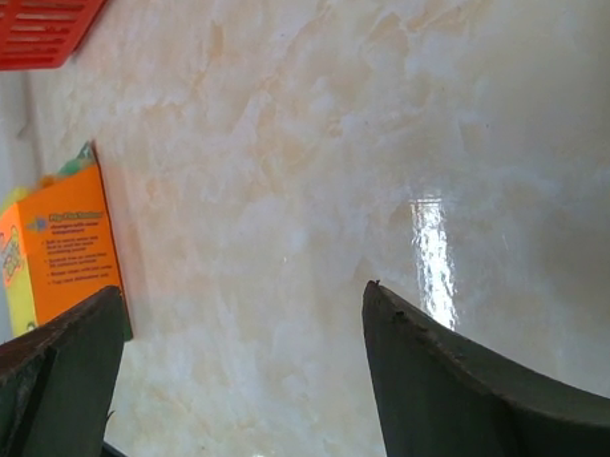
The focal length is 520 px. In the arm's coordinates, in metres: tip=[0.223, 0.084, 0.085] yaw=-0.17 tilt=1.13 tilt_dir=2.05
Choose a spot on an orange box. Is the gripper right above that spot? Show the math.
Orange box: pixel (55, 237)
Going straight down, the gripper lands at: (405, 270)
Offset right in the image ≈ -0.261 m
Offset up in the image ≈ -0.005 m (measured parallel to the ground, though from here the point appears above the landing spot)
Image right, in the arm's axes = (cos(yaw), sin(yaw)) = (cos(-0.17), sin(-0.17)) = (0.986, -0.169)
Image up, in the arm's axes = (-sin(yaw), cos(yaw)) = (0.169, 0.986)
Move = offset right × image right + offset up × image up = -0.261 × (0.986, -0.169) + (-0.005) × (0.169, 0.986) = (-0.258, 0.039) m
Target = tip + move = (0.223, 0.084) + (-0.258, 0.039) = (-0.035, 0.123) m
Length of the move = √((-0.258)² + 0.039²) = 0.261 m
Lined up (within 0.02 m)? 0.261 ≥ 0.02, so no
